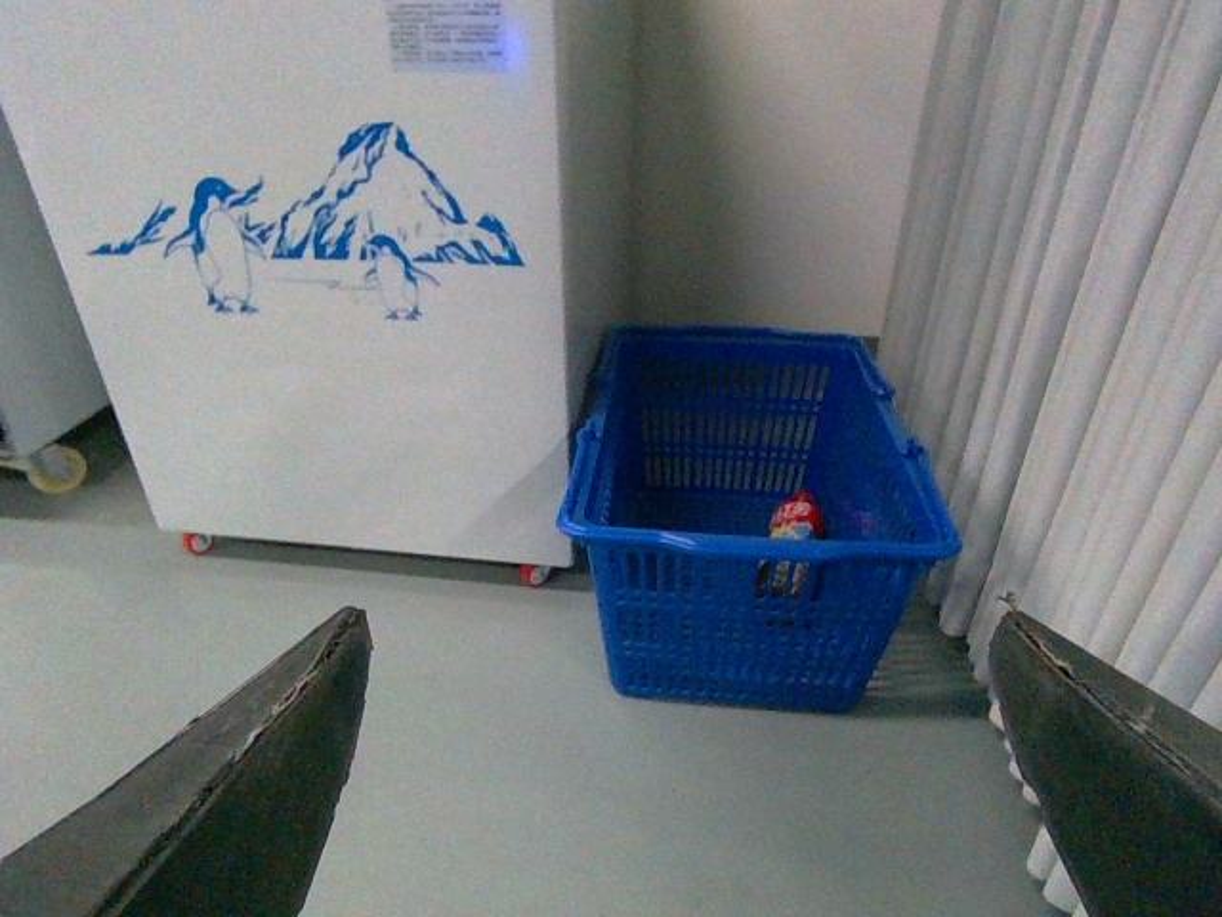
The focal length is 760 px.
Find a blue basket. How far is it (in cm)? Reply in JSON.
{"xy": [715, 421], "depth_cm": 103.6}
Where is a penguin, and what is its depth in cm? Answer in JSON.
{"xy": [218, 243], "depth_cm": 72.7}
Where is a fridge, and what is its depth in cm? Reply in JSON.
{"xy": [337, 218], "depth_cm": 70.1}
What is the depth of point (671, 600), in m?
0.718
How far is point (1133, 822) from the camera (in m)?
0.077
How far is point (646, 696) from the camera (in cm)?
80.7
